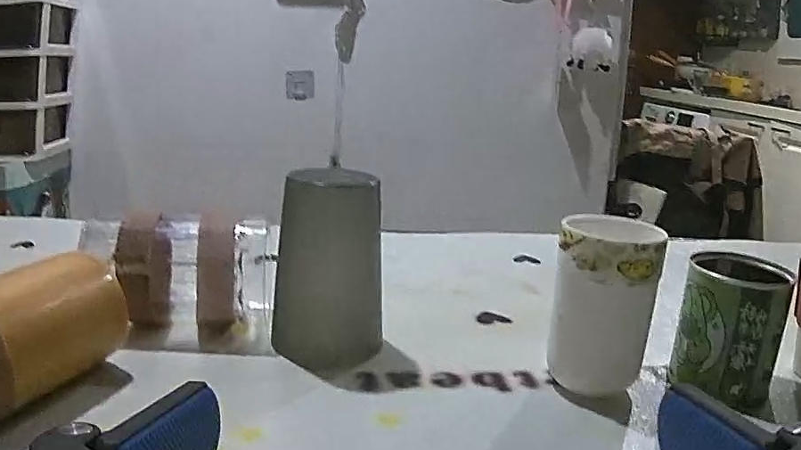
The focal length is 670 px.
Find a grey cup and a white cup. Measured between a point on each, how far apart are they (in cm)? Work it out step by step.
Grey cup: pixel (327, 267), depth: about 39.3 cm
White cup: pixel (606, 315), depth: about 36.1 cm
Offset in the image plane: about 16.1 cm
Depth offset = 39.3 - 36.1 = 3.2 cm
Distance = sqrt(offset in the image plane^2 + depth offset^2) = sqrt(16.1^2 + 3.2^2) = 16.4 cm
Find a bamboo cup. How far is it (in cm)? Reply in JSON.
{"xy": [13, 341], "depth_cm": 27.0}
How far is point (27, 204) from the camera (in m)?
0.970
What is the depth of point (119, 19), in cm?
113.7
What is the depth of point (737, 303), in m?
0.361
